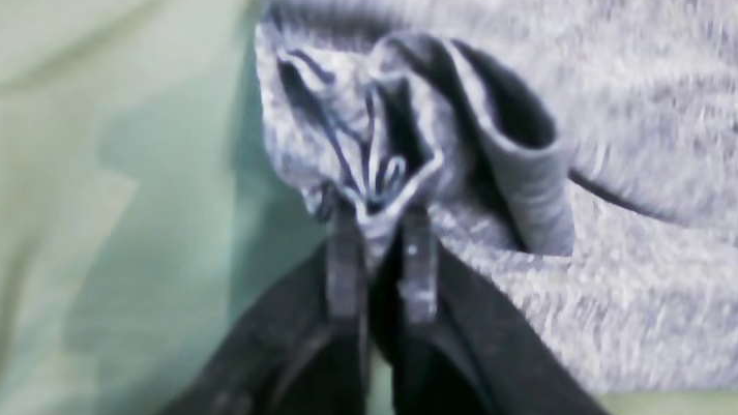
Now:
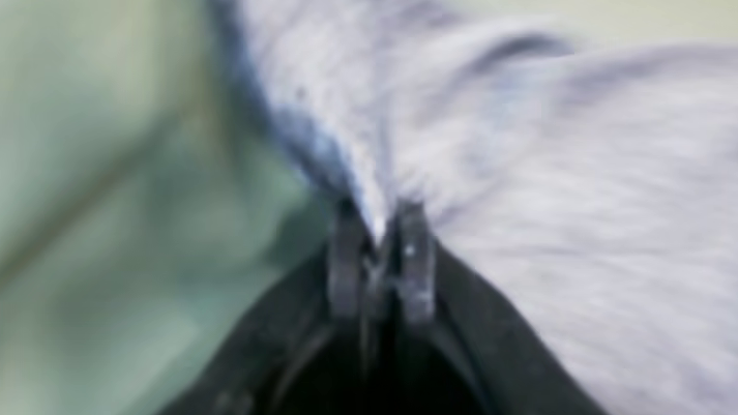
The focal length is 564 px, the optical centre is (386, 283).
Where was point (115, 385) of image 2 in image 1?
[212, 136]
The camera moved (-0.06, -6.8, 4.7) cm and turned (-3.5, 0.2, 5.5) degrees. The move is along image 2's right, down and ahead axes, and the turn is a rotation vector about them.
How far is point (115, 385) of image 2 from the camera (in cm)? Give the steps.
In image 1: (212, 136)
Lens distortion: small
With the camera's turn undone = (212, 136) rotated by (3.5, -0.2, -5.5) degrees = (192, 116)
Shift in y = 116 - 385 = -269 px
Pixels from centre = 116 - 283 = -167 px
Depth = (focal length * move down - pixels from centre * move ahead) / shift = (564 * (-6.8) - (-167) * 4.7) / (-269) = (-3835.2 - (-784.9)) / (-269) = -3050.3 / (-269) = 11.3 cm
